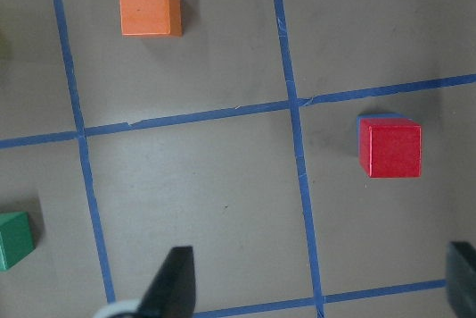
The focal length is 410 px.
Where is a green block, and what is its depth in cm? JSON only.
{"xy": [16, 244], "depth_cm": 45.9}
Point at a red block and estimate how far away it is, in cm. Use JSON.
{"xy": [389, 138], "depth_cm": 38.3}
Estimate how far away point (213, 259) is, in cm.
49.2
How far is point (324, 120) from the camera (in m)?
0.48
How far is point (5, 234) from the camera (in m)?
0.44
